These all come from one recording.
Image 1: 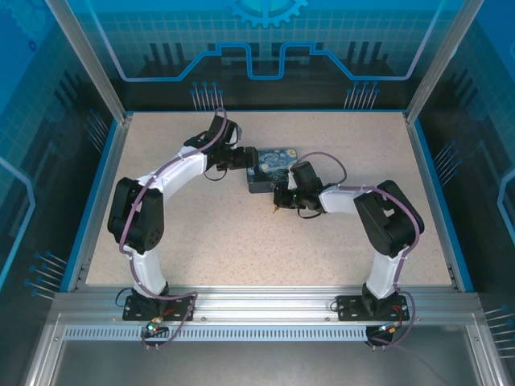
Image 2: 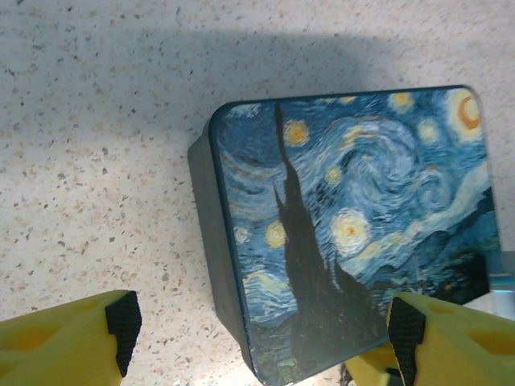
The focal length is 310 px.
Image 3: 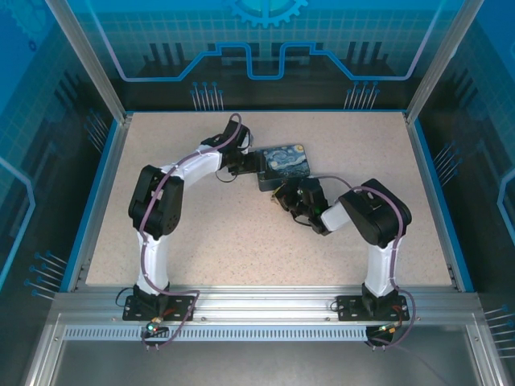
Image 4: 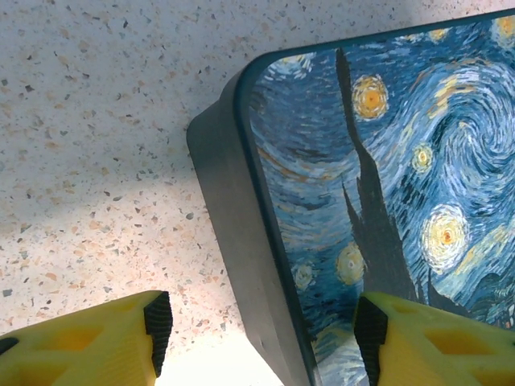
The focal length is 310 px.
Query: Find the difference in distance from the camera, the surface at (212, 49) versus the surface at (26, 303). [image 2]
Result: 1.7 in
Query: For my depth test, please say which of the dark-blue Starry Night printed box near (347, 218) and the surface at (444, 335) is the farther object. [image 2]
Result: The dark-blue Starry Night printed box near (347, 218)
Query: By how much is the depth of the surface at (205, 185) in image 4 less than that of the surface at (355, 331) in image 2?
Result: 1.0 in
